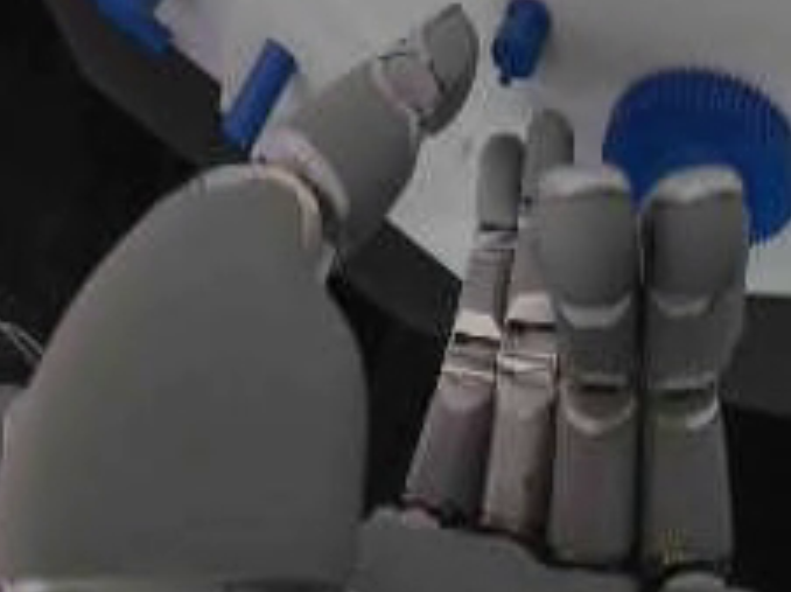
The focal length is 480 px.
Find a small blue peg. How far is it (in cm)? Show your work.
Position in the image: (519, 36)
Edges: (501, 78), (539, 2)
Span in the image = √((539 - 501)² + (78 - 2)²) = 85 px
Physical span ≈ 2.0 cm
Depth = focal length · physical span / span in the image = 480 · 2.0 / 85 = 11.3 cm
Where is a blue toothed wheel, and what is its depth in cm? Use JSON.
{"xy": [712, 145], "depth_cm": 10.6}
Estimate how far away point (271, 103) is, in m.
0.186
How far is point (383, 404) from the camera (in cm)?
112.6
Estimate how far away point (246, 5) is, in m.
0.183
